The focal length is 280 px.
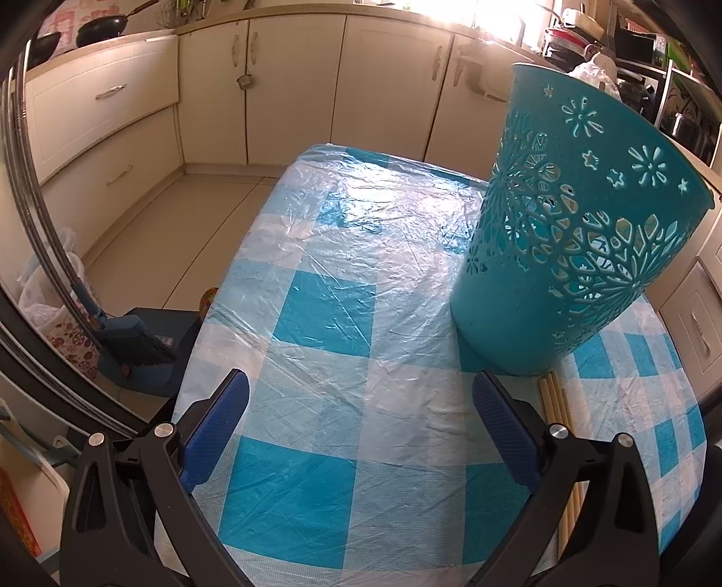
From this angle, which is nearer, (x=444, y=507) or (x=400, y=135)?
(x=444, y=507)

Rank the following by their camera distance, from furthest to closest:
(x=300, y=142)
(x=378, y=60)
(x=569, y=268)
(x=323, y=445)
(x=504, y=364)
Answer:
(x=300, y=142) > (x=378, y=60) > (x=504, y=364) > (x=323, y=445) > (x=569, y=268)

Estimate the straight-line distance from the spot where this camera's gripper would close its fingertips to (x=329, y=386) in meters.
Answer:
0.020

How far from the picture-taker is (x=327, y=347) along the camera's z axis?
150mm

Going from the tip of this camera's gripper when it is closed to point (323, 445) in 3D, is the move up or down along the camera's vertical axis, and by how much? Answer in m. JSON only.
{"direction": "down", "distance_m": 0.036}

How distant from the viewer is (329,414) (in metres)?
0.125

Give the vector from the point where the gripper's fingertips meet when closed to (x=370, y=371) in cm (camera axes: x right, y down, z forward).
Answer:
(0.6, 0.7, 1.4)

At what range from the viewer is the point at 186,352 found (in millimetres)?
527

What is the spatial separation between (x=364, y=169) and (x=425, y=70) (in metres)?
0.776

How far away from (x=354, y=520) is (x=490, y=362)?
0.121m

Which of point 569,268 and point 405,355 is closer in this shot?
point 569,268

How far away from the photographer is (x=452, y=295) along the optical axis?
18.4 cm

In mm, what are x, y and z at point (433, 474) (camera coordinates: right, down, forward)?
(36, 87, 110)

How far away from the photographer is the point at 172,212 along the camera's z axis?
902 millimetres

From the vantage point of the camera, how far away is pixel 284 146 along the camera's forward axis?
0.998m

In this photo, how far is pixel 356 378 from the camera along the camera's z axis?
0.140 m

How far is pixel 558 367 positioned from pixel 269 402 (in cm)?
19.4

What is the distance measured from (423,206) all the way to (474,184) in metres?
0.121

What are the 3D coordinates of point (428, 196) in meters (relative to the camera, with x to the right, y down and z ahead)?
(0.075, -0.105, 0.283)

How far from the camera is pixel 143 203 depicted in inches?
34.78

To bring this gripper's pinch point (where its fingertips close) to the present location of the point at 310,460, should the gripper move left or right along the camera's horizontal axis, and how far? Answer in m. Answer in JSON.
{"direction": "left", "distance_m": 0.021}

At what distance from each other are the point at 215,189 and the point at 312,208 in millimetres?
1053

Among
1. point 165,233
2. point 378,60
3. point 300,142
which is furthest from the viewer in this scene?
point 300,142

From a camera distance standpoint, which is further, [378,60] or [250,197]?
[250,197]

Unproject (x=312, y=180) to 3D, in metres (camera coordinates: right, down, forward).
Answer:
(-0.047, -0.116, 0.268)

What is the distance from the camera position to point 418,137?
90.8 cm

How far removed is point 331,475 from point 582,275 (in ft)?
0.455
